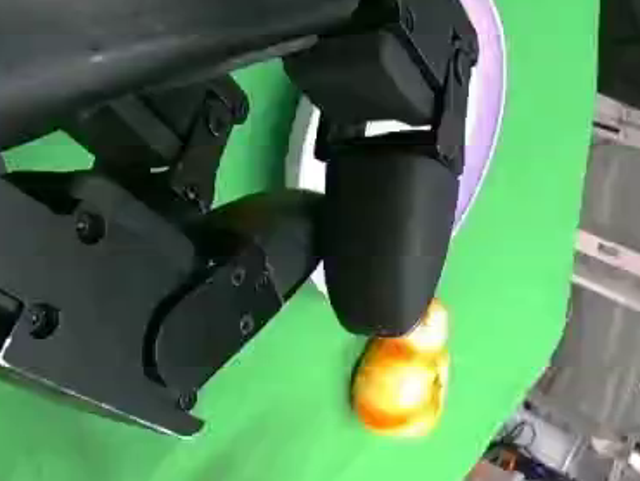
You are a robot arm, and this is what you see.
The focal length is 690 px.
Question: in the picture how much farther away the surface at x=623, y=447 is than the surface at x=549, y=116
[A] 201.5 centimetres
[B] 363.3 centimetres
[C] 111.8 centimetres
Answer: A

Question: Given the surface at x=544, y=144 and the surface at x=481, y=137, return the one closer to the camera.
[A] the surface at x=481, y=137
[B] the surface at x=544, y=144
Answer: A

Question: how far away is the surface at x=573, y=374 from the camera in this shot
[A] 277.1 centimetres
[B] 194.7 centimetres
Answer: A

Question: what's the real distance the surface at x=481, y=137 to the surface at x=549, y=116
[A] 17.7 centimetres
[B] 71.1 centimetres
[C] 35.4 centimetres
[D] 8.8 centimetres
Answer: A

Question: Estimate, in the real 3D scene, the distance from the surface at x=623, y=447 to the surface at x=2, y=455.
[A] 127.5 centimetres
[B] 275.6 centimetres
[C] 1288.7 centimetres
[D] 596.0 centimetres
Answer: B

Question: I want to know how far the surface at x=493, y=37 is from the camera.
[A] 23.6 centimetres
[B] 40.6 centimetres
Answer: B

